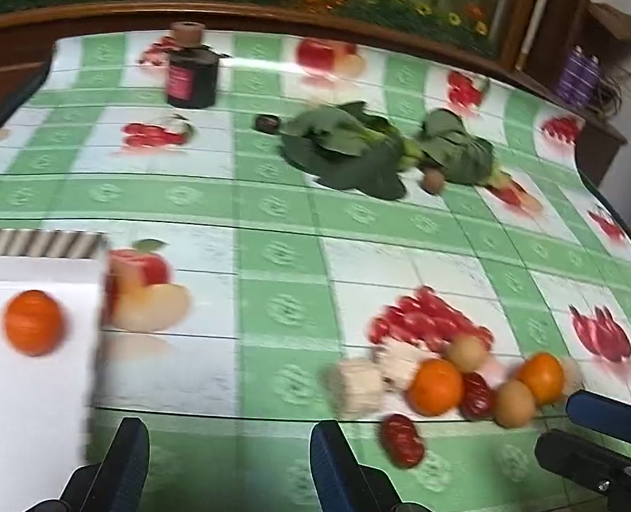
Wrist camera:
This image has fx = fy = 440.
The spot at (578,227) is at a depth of 47.2 cm.
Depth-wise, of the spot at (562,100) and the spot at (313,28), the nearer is the spot at (313,28).
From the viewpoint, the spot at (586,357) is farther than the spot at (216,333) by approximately 7.2 cm.
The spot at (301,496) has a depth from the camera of 17.0 cm.
